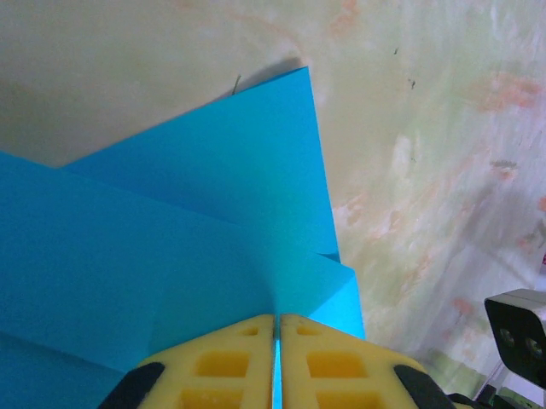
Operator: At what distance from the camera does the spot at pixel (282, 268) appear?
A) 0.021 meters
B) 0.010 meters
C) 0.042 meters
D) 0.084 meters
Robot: D)
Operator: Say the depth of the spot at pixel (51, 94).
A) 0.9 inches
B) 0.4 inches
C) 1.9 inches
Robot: C)
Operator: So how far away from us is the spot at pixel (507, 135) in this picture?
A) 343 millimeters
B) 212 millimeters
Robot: B)
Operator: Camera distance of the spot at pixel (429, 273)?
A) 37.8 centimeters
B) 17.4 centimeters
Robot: B)
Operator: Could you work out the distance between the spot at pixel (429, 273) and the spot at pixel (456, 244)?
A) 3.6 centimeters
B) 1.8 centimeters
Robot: A)
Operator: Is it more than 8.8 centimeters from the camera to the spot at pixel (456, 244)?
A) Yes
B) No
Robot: A)
